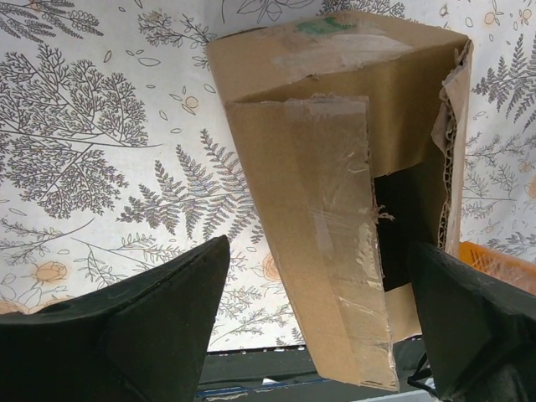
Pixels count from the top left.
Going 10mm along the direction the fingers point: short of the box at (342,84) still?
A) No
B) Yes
B) Yes
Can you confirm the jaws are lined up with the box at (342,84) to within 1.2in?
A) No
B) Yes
A) No
